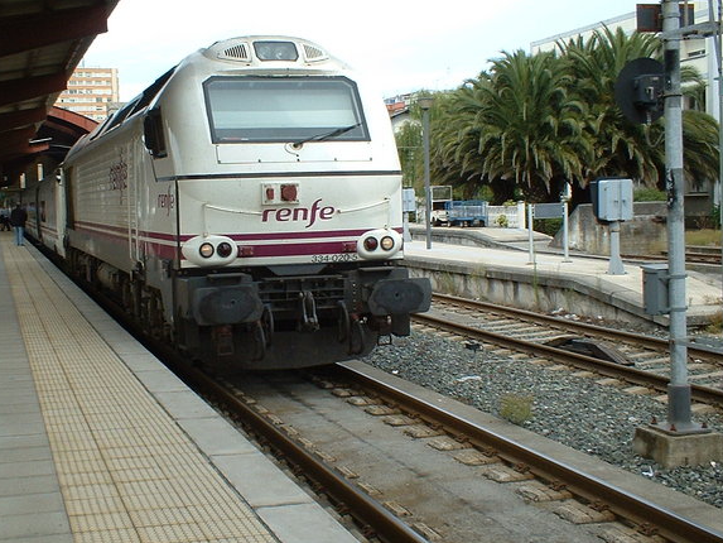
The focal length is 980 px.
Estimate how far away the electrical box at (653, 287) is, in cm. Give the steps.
Opposite edges: (655, 264), (656, 315)
Real size ≈ 36.2 cm
Size in pixels = √((656 − 655)² + (315 − 264)²) = 51 px
Distance = focal length × real size / size in pixels = 980 × 36.2 / 51 = 695.6 cm
